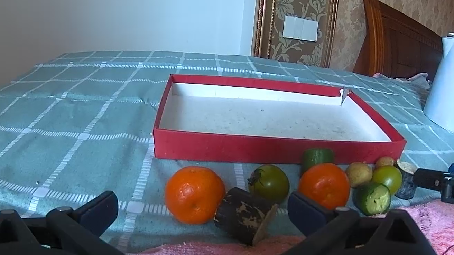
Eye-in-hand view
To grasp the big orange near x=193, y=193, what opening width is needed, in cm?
Best guess: 3.9cm.
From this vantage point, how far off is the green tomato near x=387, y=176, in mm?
Maybe 206mm.
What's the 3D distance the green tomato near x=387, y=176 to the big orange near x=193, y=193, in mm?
Roughly 194mm.
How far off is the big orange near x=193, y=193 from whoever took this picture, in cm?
That's 16.9cm.
